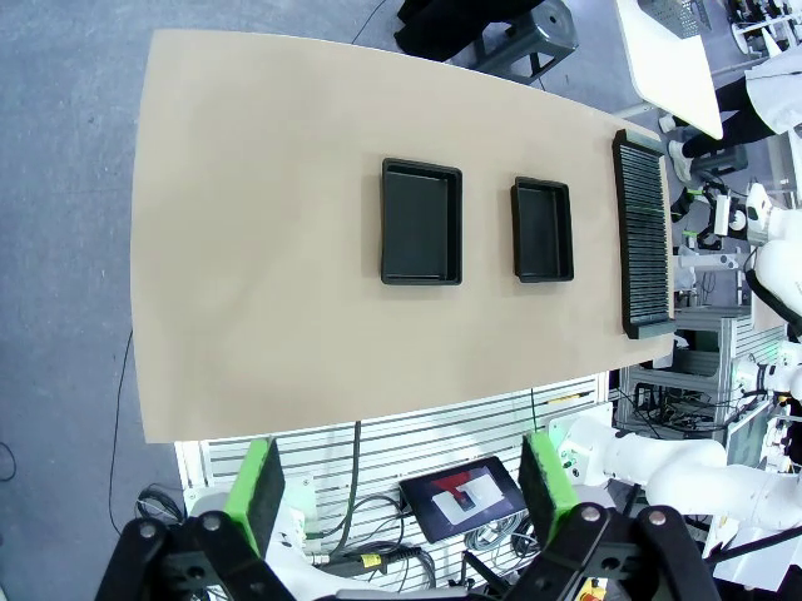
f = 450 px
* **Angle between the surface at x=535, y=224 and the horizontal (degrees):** 1
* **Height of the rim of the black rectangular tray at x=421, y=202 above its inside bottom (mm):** 28
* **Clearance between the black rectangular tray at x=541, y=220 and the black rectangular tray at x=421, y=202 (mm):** 111
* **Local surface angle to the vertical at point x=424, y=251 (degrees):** 89
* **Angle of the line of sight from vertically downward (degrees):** 27
